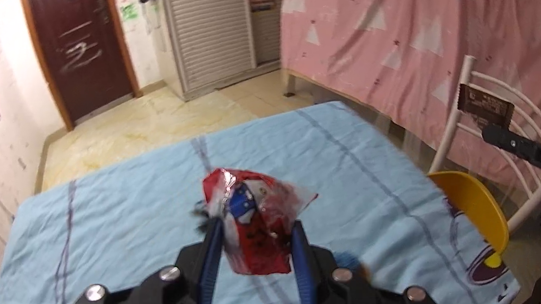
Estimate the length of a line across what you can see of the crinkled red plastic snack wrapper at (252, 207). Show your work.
Physical size ≈ 4.9 cm
Endpoints: (231, 268), (264, 174)
Size in pixels = √((264 - 231)² + (268 - 174)²) = 100 px
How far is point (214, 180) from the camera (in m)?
0.13
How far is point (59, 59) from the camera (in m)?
1.66
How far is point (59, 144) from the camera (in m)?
1.88
